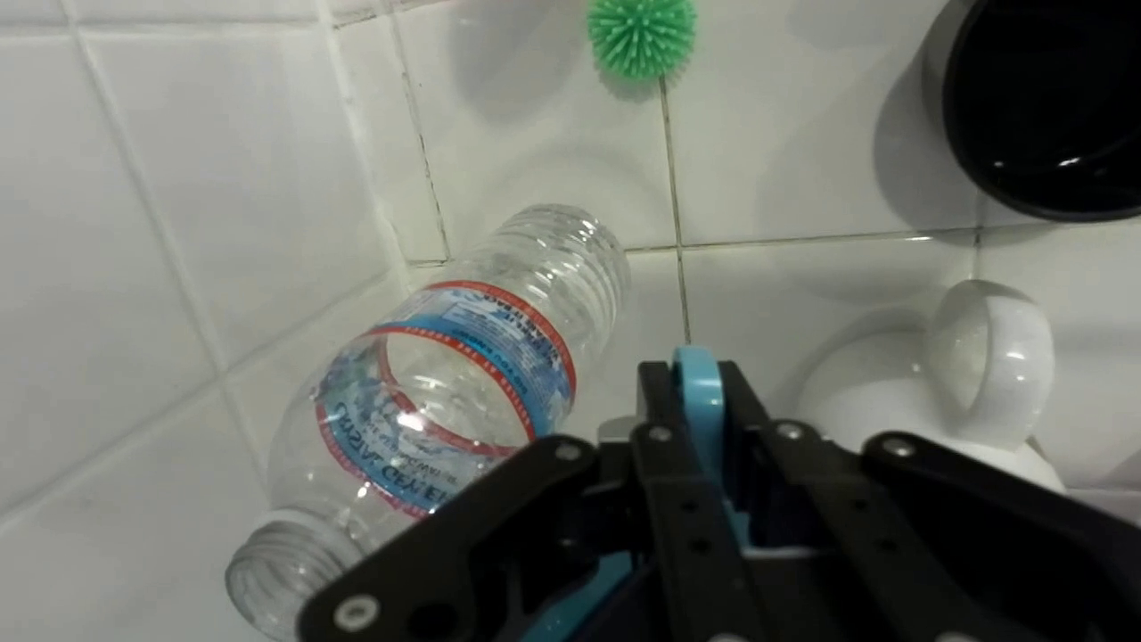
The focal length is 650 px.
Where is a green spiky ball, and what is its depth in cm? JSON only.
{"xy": [639, 28], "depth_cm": 22.5}
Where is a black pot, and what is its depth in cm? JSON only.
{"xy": [1031, 61], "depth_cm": 20.8}
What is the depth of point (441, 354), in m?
0.166
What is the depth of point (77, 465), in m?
0.187
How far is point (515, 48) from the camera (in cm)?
26.7
